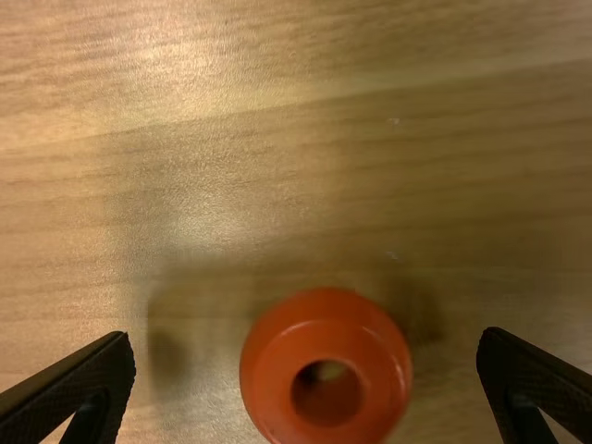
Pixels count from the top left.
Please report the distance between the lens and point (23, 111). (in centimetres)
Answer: 9.5 centimetres
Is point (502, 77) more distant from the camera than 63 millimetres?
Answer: Yes
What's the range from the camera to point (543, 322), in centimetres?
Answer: 10.0 centimetres
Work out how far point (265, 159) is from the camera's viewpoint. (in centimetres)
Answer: 9.6 centimetres
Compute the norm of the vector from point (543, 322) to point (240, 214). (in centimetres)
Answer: 9.0 centimetres
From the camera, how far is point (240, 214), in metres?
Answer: 0.098 metres
